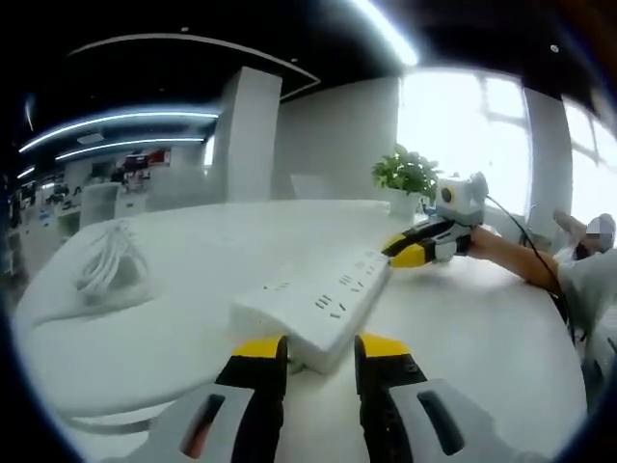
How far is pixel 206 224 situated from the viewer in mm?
481

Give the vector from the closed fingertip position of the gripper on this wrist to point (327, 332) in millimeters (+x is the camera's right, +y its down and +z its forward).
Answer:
(9, 6, -5)

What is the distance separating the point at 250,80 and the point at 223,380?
10.543 feet

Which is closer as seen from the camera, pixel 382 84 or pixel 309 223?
pixel 309 223

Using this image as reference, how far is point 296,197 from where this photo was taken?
1395 mm

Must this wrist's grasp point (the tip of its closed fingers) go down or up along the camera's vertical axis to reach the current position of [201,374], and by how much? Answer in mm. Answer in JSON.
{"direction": "down", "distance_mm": 36}

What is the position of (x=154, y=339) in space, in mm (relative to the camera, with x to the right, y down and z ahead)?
(-130, 78, 112)

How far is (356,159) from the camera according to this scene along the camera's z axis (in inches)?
105.10

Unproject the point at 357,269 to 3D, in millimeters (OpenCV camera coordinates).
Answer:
(44, 30, 220)

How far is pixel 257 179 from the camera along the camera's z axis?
9.059ft

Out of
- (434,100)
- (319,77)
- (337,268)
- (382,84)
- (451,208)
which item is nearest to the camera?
(337,268)

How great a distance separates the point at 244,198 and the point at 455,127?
285.9 centimetres

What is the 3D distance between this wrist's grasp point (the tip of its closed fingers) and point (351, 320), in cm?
3.1

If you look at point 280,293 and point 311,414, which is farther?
point 280,293

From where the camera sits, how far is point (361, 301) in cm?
16.5

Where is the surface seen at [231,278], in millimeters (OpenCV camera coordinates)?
(-102, 43, 230)

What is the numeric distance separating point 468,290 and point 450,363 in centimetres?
16.3

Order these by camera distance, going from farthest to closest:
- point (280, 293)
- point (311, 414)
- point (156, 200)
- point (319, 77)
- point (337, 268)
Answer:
1. point (319, 77)
2. point (156, 200)
3. point (337, 268)
4. point (280, 293)
5. point (311, 414)

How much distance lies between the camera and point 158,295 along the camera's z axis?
16.7cm

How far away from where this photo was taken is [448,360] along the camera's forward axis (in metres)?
0.119

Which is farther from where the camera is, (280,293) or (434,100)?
(434,100)

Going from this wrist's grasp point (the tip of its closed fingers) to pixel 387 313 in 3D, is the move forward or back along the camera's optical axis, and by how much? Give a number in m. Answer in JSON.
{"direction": "forward", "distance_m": 0.063}

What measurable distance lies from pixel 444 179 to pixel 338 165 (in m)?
2.837

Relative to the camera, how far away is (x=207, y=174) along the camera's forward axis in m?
0.942

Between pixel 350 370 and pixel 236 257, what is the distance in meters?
0.238

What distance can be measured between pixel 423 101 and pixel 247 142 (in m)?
2.373

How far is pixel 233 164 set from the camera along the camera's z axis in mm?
2424
